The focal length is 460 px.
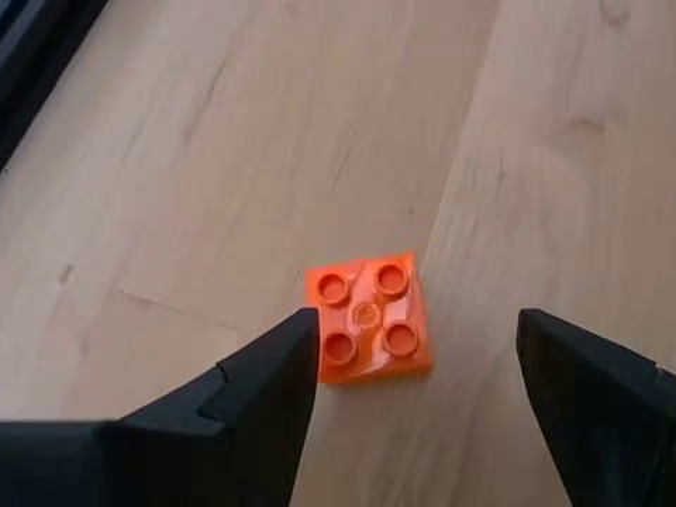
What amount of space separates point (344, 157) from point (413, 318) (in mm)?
66

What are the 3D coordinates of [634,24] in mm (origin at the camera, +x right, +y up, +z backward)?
(109, 84, -159)

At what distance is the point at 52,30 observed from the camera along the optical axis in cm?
18.5

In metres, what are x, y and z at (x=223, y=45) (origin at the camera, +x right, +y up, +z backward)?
(-0.044, 0.081, -0.181)

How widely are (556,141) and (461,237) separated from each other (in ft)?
0.157

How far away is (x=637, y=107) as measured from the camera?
0.486 feet

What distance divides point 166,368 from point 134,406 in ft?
0.046

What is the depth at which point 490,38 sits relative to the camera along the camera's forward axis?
0.165 meters

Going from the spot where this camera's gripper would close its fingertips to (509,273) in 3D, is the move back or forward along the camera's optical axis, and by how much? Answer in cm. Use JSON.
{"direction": "forward", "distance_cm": 2.9}

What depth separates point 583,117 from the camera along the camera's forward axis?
150 millimetres

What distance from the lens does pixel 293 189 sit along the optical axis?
0.515 feet

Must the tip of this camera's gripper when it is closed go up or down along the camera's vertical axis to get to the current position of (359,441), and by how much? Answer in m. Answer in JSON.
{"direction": "down", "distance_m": 0.033}

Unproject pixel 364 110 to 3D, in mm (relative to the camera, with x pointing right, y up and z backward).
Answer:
(10, 51, -163)

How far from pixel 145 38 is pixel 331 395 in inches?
6.17

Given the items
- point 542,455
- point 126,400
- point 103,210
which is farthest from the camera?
point 103,210

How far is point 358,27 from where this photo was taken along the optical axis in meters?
0.175

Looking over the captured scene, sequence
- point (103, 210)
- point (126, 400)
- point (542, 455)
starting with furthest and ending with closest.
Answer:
1. point (103, 210)
2. point (126, 400)
3. point (542, 455)

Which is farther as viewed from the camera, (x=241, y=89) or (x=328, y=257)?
(x=241, y=89)

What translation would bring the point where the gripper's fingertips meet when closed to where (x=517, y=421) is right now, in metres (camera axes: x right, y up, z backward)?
(0.031, -0.027, -0.016)

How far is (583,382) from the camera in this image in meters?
0.073

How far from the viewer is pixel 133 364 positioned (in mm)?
146

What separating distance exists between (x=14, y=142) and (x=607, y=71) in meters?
0.218

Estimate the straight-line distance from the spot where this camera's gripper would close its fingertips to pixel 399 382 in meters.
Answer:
0.030

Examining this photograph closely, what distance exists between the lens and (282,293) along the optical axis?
14.6cm

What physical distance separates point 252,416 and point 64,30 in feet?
0.619

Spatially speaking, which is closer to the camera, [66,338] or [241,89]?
[66,338]
